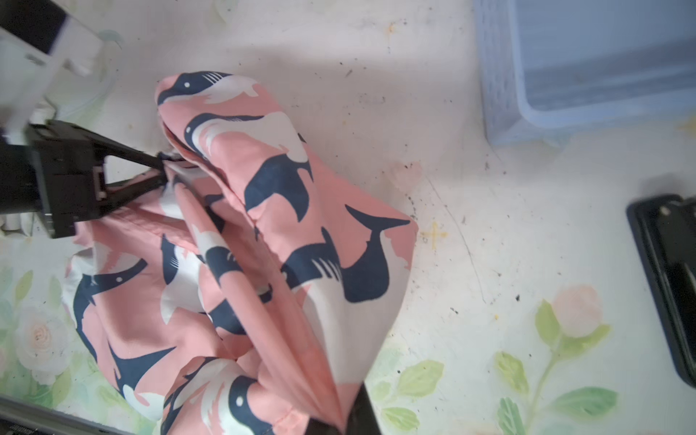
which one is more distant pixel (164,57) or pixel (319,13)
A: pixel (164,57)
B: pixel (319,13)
A
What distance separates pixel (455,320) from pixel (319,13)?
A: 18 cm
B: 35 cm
B
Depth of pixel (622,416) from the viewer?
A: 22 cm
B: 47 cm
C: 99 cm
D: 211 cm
A
